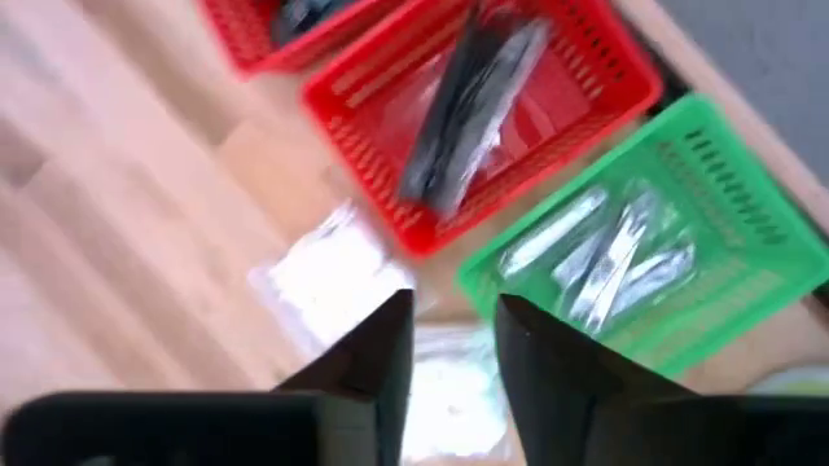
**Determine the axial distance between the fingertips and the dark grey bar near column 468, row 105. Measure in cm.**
The dark grey bar near column 468, row 105: 16.2 cm.

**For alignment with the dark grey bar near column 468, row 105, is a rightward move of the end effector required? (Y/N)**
Y.

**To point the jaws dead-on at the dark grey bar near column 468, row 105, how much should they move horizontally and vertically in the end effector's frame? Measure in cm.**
Move the gripper 2.0 cm right and 4.0 cm up.

